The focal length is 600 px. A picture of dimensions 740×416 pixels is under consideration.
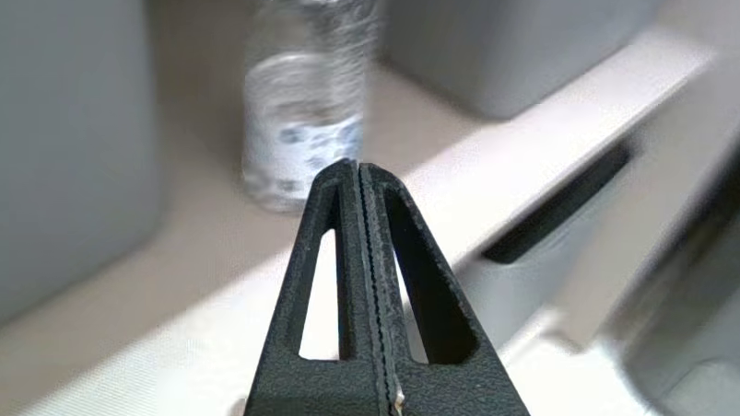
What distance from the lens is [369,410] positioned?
0.073m

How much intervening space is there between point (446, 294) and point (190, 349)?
23.9 cm

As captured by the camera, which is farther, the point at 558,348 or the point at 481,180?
the point at 558,348

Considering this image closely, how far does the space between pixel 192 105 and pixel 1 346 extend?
0.224 m

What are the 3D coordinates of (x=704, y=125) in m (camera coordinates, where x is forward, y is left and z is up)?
(0.577, -0.305, 0.076)

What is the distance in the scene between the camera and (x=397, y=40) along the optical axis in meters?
0.432

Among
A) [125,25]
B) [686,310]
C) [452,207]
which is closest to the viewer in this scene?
[125,25]

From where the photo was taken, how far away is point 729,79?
54.3cm

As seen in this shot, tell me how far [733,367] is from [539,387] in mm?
230

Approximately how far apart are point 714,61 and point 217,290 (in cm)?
47.0

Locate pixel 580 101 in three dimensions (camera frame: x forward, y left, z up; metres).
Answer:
(0.505, -0.170, 0.087)

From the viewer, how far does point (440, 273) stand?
98mm

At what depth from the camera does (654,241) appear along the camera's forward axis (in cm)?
67.9

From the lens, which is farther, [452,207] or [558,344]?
[558,344]

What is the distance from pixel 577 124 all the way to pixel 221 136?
275 millimetres

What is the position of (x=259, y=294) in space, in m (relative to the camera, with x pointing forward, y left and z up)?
(0.331, 0.062, -0.048)

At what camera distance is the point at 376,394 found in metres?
0.075

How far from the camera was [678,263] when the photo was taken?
69.3cm

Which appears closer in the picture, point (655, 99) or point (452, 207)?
point (452, 207)

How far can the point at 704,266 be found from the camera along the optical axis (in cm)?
65.4

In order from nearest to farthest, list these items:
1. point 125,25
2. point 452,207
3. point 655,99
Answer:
1. point 125,25
2. point 452,207
3. point 655,99

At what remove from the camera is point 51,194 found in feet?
0.830
